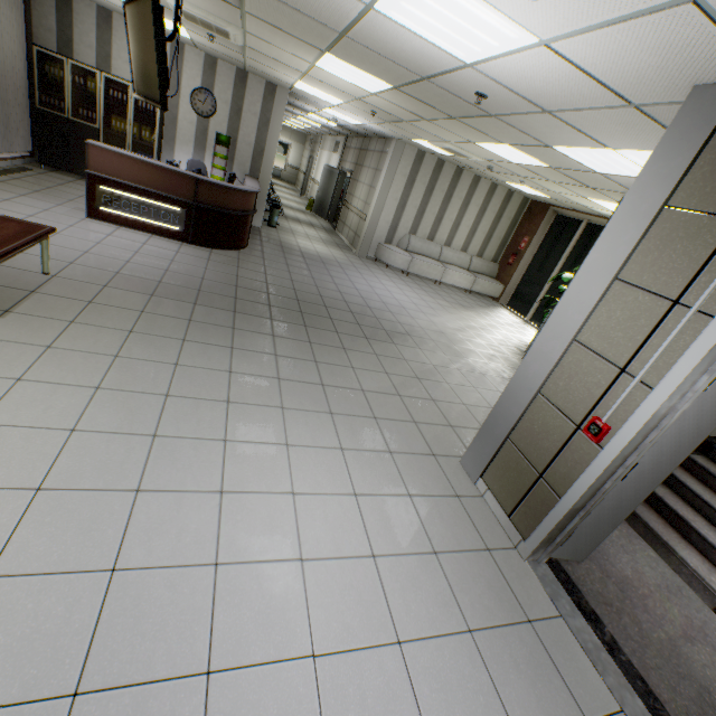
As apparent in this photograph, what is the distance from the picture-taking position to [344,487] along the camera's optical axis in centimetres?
285

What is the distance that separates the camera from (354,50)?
403cm

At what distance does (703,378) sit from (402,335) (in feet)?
14.6

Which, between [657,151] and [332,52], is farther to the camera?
[332,52]

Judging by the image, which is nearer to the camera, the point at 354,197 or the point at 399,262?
the point at 399,262

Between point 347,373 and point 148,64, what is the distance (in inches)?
150

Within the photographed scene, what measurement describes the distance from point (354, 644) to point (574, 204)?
10.5 meters

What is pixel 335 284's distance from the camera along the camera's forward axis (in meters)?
7.63

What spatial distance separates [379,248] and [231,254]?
5208mm

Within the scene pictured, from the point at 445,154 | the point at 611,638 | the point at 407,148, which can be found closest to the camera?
the point at 611,638

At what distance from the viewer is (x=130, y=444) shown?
8.30ft

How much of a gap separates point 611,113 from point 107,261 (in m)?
5.99

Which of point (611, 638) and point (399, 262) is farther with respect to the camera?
point (399, 262)

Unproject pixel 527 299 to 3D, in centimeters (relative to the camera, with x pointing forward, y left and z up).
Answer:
(1134, -537, 186)

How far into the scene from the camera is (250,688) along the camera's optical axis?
163 centimetres

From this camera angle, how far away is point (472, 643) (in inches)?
84.0

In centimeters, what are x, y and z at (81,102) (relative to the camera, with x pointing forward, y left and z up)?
(777, 601, 555)

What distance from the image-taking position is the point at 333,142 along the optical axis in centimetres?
1666

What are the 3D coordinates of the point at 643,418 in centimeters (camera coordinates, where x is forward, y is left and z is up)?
(221, -177, -38)

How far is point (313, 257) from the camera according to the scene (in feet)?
29.7

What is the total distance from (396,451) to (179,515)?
1.94 meters

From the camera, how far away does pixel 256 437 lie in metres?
3.00

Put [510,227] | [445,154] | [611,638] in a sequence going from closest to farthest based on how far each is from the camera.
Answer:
[611,638] < [445,154] < [510,227]
